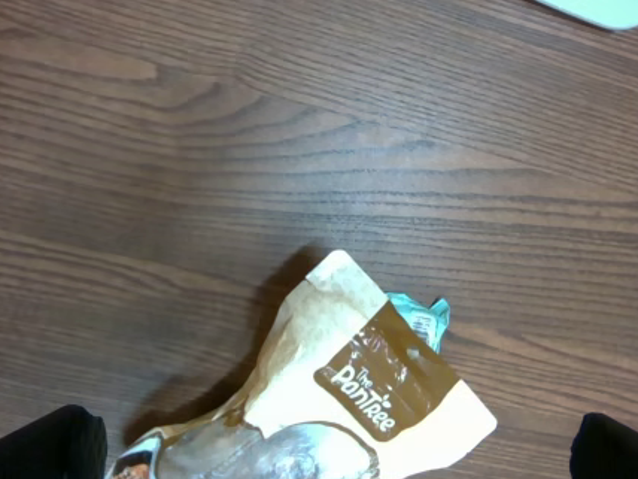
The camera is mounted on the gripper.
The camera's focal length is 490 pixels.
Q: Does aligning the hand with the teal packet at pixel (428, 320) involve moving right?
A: yep
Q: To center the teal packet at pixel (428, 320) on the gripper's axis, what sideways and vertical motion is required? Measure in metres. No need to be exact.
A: You'd move 0.07 m right and 0.11 m down.
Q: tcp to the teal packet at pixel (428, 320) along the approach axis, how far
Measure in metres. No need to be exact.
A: Something like 0.21 m.
